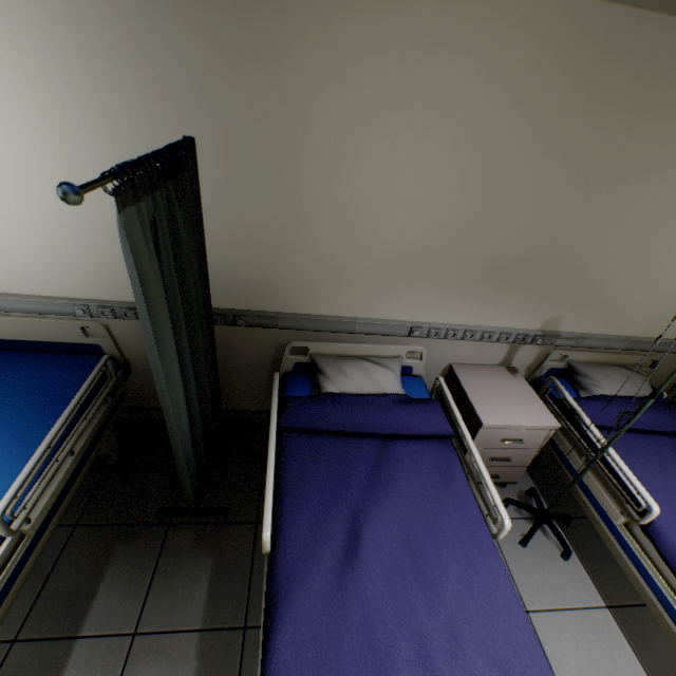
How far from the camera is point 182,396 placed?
60.1 inches

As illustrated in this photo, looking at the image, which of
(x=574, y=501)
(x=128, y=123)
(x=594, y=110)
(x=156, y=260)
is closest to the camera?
(x=156, y=260)

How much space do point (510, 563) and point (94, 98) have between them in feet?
10.6

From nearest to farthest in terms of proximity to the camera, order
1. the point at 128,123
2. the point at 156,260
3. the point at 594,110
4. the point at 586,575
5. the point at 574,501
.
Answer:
the point at 156,260 → the point at 128,123 → the point at 594,110 → the point at 586,575 → the point at 574,501

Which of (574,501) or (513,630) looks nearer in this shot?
(513,630)

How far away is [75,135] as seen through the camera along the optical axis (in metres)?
1.52

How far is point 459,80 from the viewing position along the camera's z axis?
1.51 meters

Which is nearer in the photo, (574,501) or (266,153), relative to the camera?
(266,153)

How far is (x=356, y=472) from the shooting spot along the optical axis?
1.67 meters

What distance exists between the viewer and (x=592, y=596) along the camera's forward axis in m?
1.95

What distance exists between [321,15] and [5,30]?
122 centimetres

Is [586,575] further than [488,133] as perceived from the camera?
Yes

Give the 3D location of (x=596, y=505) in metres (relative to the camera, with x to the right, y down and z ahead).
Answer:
(1.50, 0.98, 1.97)

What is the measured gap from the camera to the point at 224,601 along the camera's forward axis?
67.6 inches

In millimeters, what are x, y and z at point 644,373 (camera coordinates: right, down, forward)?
(2411, 278, 2656)

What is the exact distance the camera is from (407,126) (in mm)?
1597

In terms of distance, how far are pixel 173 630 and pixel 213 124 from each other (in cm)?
237

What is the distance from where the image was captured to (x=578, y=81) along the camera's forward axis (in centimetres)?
155

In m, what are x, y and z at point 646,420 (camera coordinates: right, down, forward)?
(2.00, 0.54, 2.19)

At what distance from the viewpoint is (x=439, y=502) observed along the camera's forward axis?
161 cm

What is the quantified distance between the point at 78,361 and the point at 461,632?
7.79ft

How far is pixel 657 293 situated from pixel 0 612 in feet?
12.6

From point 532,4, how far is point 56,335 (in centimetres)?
292
